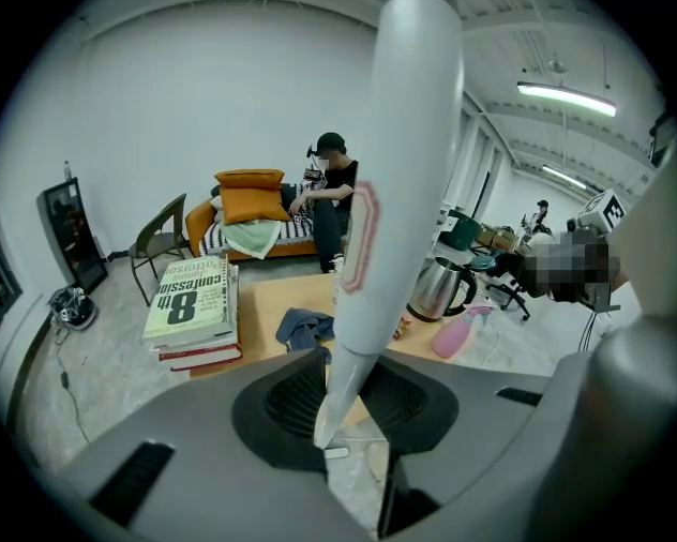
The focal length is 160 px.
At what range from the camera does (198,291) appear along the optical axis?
27.7 cm

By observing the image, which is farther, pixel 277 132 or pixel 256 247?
pixel 277 132

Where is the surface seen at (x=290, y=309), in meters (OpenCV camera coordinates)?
(-0.143, 0.114, 0.467)

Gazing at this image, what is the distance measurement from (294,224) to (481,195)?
194.67 inches

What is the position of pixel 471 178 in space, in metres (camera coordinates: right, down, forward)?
(3.122, -2.172, 2.831)

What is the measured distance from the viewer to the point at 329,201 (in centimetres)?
107.6

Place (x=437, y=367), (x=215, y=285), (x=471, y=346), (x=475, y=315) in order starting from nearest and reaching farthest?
(x=437, y=367) < (x=215, y=285) < (x=475, y=315) < (x=471, y=346)

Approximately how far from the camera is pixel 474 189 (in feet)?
9.886

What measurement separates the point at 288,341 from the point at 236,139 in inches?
69.88

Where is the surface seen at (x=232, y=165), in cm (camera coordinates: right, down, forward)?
(-101.3, -101.1, 122.7)

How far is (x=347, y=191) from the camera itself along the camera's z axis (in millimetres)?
1110

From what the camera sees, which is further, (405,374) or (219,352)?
(219,352)

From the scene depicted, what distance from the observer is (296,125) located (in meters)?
1.246

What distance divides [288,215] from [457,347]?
1.417 meters

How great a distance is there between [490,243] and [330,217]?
4.614 meters

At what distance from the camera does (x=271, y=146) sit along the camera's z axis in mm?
1277

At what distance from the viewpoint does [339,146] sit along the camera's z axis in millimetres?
982

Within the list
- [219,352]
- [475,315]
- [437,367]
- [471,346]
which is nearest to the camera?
[437,367]

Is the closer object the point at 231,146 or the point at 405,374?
the point at 405,374

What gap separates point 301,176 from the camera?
1.563 meters

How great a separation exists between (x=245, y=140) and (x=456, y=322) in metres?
1.975

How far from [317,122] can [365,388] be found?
2.006 m

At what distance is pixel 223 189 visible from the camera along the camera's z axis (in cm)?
105.5
